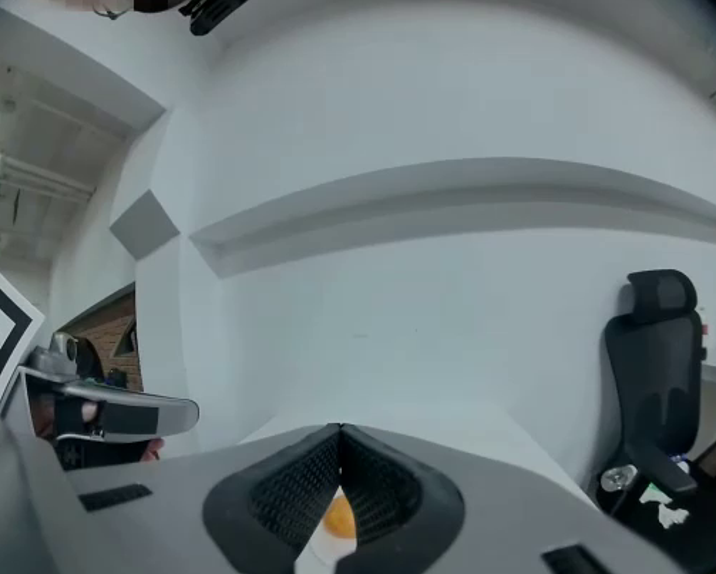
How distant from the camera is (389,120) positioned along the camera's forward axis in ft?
1.862

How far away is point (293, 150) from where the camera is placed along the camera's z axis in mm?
619

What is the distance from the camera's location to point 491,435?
0.428 m

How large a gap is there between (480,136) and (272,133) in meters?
0.655

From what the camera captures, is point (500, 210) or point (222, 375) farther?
point (222, 375)

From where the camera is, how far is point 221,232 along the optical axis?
2.395ft

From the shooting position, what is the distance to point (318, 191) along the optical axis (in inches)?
23.99

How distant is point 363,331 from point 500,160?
2.064ft

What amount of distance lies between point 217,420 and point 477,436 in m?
0.884

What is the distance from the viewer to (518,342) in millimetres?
547

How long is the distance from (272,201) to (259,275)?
28.4cm

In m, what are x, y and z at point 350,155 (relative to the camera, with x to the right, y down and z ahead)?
(-0.017, -0.371, 0.571)

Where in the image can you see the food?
(339, 519)

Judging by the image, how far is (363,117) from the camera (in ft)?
1.923

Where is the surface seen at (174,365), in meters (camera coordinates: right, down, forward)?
(-0.657, 0.262, 0.587)

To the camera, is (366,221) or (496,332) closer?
(496,332)

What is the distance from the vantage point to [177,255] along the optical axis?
25.44 inches

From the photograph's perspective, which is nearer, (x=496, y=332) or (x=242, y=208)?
(x=496, y=332)
